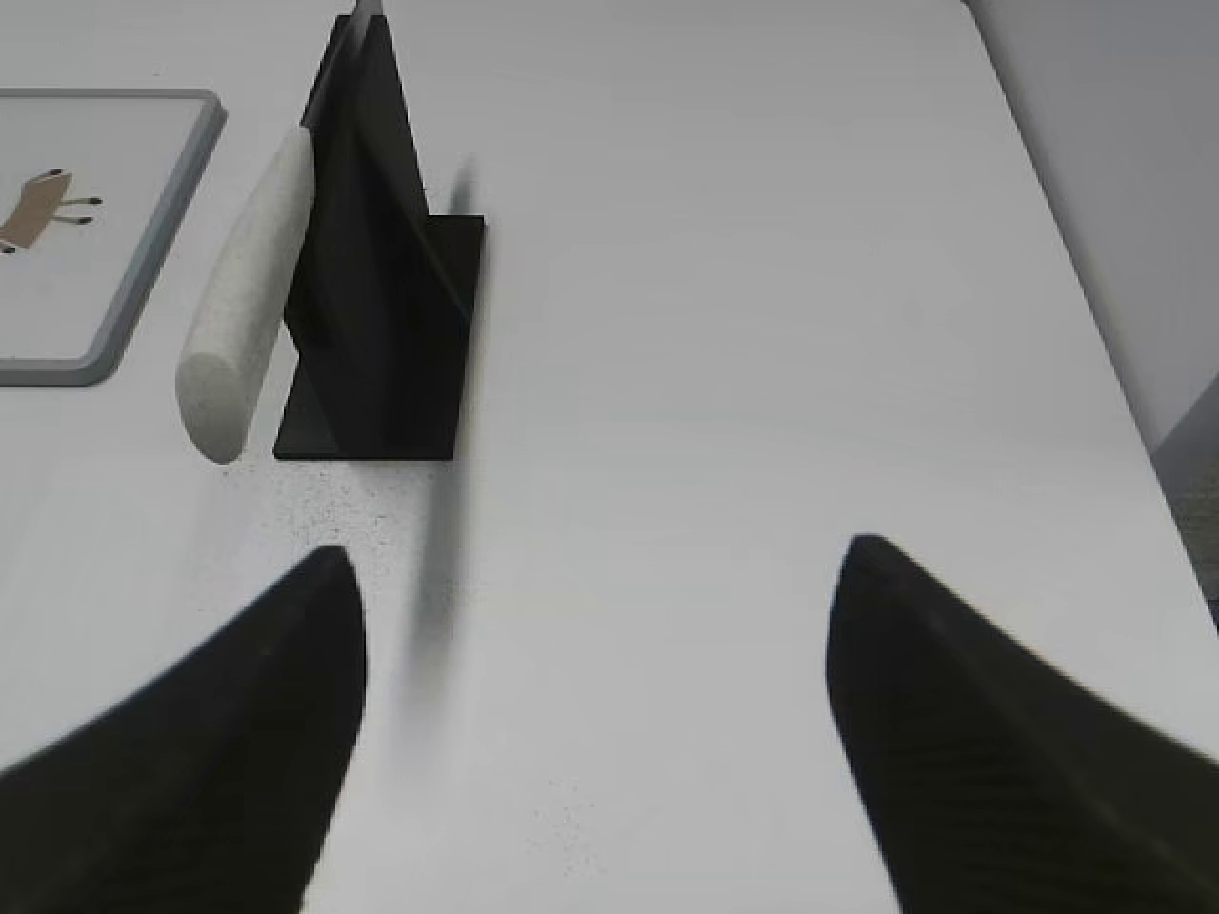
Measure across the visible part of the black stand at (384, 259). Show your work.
Actual size ≈ 17.2 cm
Endpoints: (366, 458), (401, 91)
Size in pixels = √((401 - 366)² + (458 - 91)²) = 369 px
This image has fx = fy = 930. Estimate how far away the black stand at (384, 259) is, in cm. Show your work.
Depth = focal length · actual size / size in pixels = 930 · 17.2 / 369 = 43.3 cm
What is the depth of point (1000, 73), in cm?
59.3
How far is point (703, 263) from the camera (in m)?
0.49
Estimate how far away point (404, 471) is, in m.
0.41
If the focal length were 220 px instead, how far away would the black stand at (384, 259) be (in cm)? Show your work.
Depth = focal length · actual size / size in pixels = 220 · 17.2 / 369 = 10.3 cm
